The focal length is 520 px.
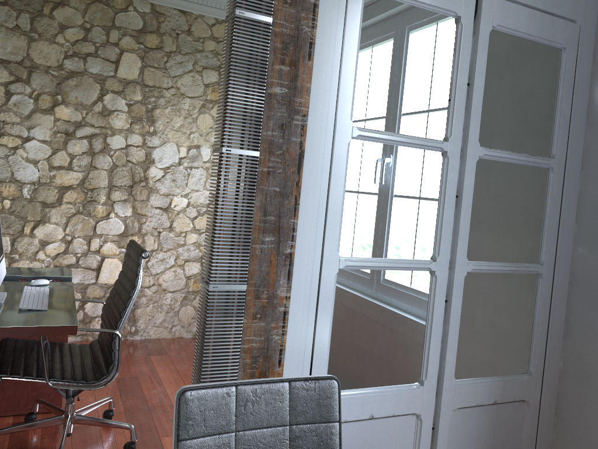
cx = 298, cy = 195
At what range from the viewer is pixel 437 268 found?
6.11ft

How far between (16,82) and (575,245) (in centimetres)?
382

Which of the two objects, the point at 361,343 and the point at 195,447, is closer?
the point at 195,447

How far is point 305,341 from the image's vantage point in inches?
65.2

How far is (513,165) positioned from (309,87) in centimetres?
92

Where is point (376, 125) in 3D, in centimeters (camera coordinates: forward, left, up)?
(174, -26, 23)

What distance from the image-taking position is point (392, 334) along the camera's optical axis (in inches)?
71.5

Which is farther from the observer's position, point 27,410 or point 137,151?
point 137,151

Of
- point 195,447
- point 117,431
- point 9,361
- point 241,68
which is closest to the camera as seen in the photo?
point 195,447

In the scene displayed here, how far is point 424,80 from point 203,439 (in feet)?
4.34

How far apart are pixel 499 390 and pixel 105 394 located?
2368 millimetres

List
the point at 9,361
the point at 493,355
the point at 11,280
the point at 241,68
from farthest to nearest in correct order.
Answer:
1. the point at 11,280
2. the point at 9,361
3. the point at 493,355
4. the point at 241,68

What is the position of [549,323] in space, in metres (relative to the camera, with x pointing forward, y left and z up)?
(2.13, -1.03, -0.53)

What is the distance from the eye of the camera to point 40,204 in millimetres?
3970

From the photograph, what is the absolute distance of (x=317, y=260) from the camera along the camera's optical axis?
1658mm

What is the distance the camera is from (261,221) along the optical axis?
156cm

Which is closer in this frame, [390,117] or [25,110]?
[390,117]

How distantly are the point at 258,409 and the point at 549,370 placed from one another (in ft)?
4.81

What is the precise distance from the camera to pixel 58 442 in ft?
8.55

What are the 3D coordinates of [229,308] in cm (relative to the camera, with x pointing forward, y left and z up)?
(152, 21, -33)

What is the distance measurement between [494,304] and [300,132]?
1.06 meters

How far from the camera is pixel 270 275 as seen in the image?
158 centimetres

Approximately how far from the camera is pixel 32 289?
264 centimetres
